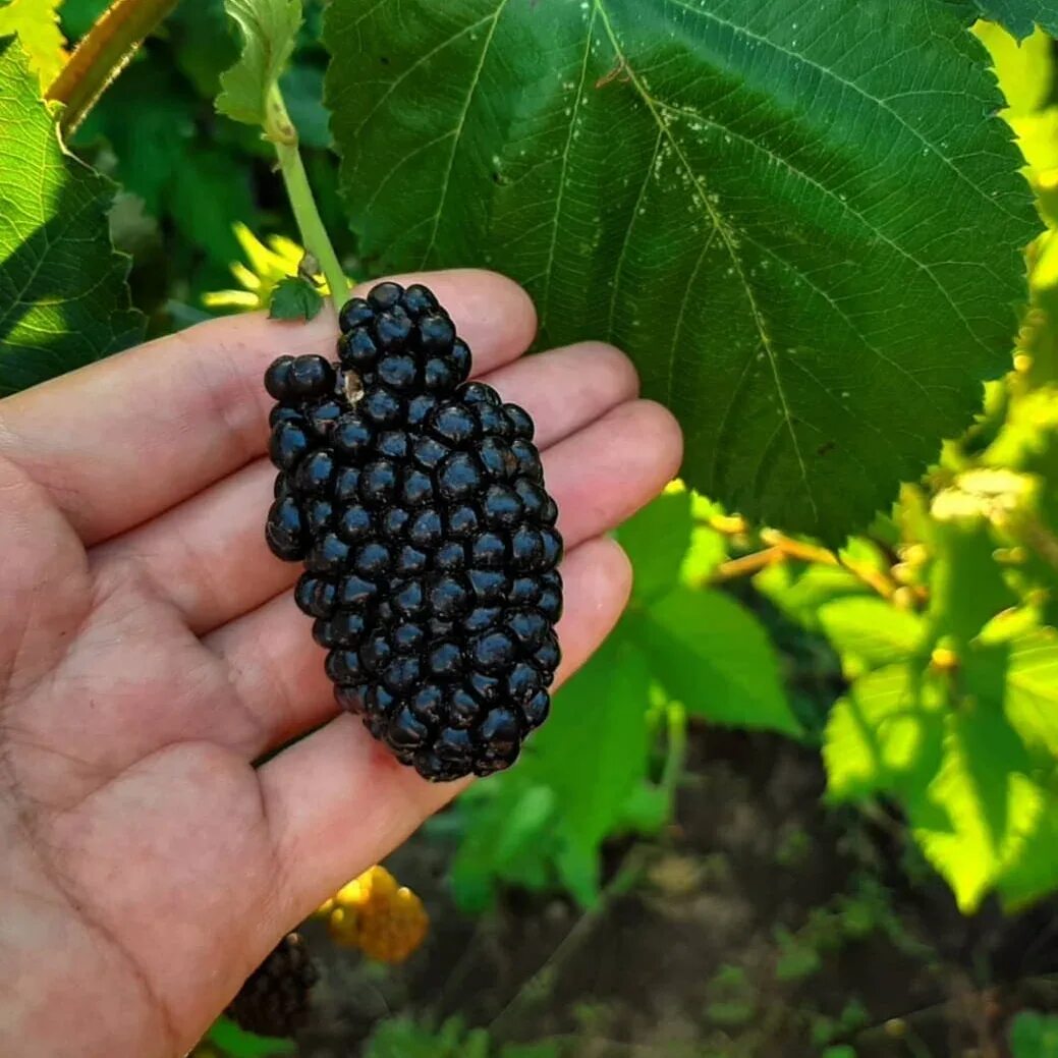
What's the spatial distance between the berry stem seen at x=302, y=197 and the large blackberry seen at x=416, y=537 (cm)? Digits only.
4.8
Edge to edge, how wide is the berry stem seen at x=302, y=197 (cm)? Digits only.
0.3
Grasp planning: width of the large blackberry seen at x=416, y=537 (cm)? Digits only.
3.4
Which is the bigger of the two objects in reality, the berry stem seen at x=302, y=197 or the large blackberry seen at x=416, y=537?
large blackberry
